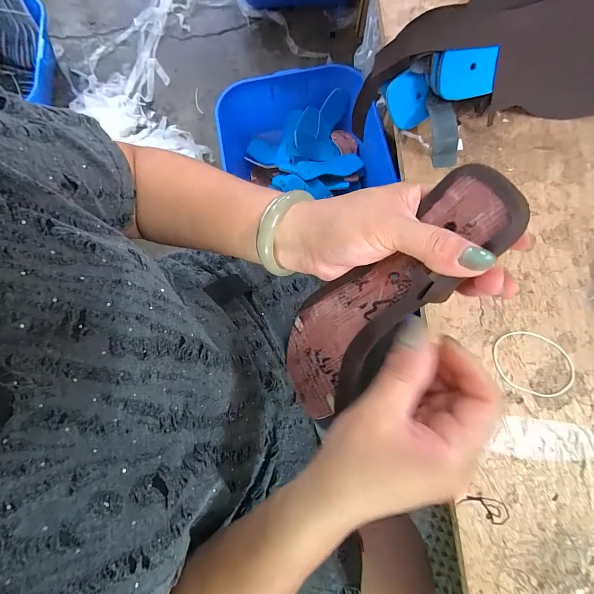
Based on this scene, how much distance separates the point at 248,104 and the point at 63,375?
1.17 m

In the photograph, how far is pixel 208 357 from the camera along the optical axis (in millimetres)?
251

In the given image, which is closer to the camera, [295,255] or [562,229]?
[295,255]

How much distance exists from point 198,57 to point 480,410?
1610mm

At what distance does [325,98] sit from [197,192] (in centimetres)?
98.9

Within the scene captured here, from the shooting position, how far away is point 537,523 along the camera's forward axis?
0.940 ft

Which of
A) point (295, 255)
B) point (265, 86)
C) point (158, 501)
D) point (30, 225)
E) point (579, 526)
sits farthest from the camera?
point (265, 86)

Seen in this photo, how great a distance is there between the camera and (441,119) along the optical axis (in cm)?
34.8

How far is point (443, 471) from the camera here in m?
0.15

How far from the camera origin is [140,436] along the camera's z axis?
0.668 ft

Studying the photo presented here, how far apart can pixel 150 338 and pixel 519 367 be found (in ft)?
1.13

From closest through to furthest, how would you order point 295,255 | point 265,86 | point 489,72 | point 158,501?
point 158,501, point 295,255, point 489,72, point 265,86

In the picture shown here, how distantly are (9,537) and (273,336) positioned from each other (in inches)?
13.15

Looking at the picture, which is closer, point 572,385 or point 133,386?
point 133,386

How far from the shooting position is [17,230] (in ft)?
0.52

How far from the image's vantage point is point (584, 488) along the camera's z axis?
0.959ft

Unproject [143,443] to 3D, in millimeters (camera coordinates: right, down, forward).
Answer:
(-100, 96, 203)

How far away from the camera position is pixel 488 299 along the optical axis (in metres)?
0.33

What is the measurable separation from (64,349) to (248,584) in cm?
19.4

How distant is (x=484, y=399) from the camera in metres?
0.17

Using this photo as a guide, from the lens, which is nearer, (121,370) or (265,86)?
(121,370)

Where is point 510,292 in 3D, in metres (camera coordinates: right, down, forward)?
(0.126, -0.002, 0.183)

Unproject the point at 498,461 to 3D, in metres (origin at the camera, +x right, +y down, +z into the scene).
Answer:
(0.194, 0.158, 0.299)
